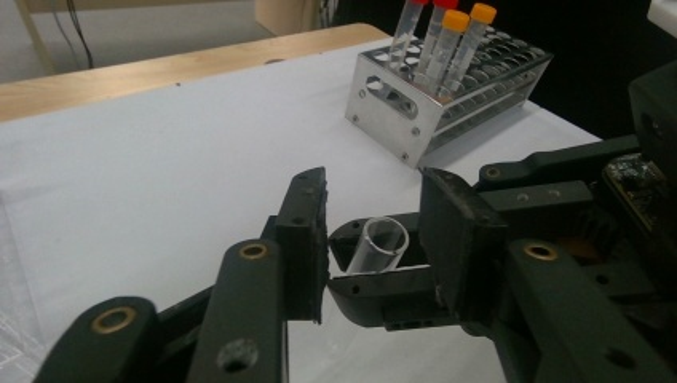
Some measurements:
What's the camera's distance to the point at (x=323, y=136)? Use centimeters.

approximately 35.2 centimeters

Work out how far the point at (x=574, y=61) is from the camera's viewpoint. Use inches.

approximately 33.7 inches

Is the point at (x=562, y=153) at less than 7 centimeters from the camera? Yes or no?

no

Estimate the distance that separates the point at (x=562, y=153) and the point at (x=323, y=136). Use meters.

approximately 0.246 meters

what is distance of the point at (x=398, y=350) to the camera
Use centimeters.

approximately 21.3 centimeters

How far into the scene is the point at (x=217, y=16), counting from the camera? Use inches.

approximately 83.6 inches

